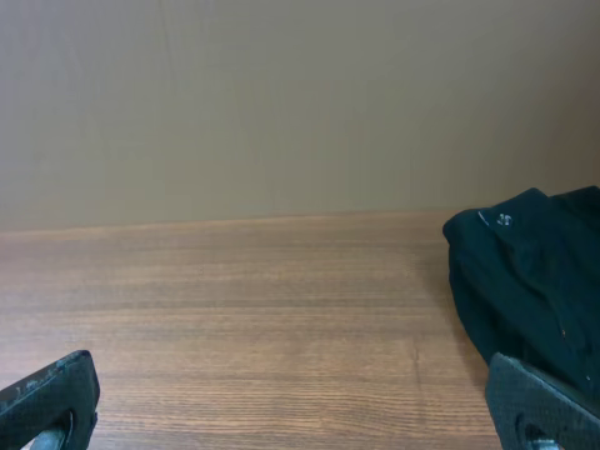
> Guess how far the spot at pixel <164, 381> is from the lens. Use centimeters. Leave out the unit.
34.9
> The spot at pixel <14, 301> and the spot at pixel <144, 335>: which is further from the camera?
spot at pixel <14, 301>
> What depth does the camera see the spot at pixel <253, 65> at (centimeters)? Leave out the unit.
53.8
> From the camera, how far is the spot at pixel <113, 104> (centimeters)? Leave out the unit.
57.7
> What's the camera depth reading for the spot at pixel <320, 270> (centimeters)? Leave out the unit.
48.8
> Give me the depth of the spot at pixel <74, 290>. Use centimeters. Leave out the unit.
49.8
> Could you tell me how far apart the spot at pixel <113, 104> and the spot at pixel <320, 270> really are (centimeters)? Leave out the unit.
38.0
> How much distance lies between the spot at pixel <74, 290> and the spot at pixel <164, 381>, point to point (centimeters)? Leave out the unit.
22.6
